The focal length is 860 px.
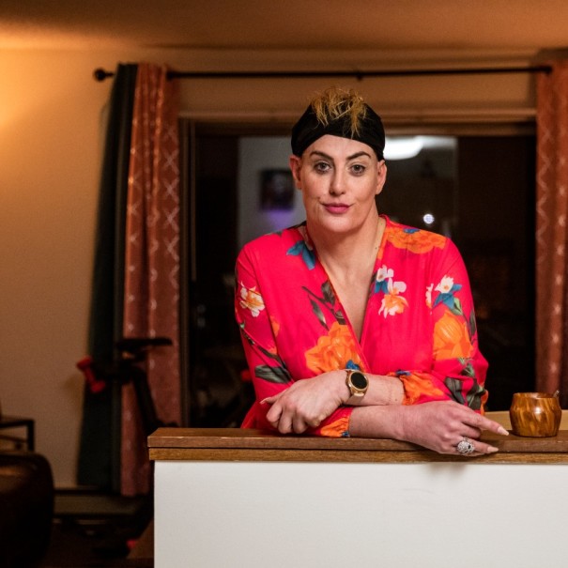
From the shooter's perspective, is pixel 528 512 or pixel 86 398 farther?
pixel 86 398

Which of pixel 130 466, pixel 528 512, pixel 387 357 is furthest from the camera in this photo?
pixel 130 466

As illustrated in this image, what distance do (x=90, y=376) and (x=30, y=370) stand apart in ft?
2.12

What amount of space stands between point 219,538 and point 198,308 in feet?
12.6

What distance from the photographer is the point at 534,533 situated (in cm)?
117

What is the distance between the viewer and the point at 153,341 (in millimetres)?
4273

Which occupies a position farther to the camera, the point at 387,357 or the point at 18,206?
the point at 18,206

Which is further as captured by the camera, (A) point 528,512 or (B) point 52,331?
(B) point 52,331

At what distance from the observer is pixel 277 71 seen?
4742mm

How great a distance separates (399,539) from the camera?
118 cm

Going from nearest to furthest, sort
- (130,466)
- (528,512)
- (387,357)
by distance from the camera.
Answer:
(528,512)
(387,357)
(130,466)

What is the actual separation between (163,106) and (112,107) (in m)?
0.30

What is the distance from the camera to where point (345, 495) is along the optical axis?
1.19 meters

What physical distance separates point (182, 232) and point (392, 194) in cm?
121

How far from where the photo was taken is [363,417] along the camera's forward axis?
1.29m

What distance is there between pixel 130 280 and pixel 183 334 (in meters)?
0.48

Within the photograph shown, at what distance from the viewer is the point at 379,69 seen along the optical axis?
480 centimetres

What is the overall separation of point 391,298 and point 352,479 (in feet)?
1.32

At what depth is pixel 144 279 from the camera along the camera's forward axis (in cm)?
466

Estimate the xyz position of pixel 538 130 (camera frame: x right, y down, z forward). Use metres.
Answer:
(1.37, -0.83, 4.67)

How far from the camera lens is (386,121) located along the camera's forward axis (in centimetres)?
483

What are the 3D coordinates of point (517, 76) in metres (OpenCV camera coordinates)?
(1.30, -1.16, 4.82)

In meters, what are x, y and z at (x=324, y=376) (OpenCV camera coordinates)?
(0.06, 0.14, 1.34)
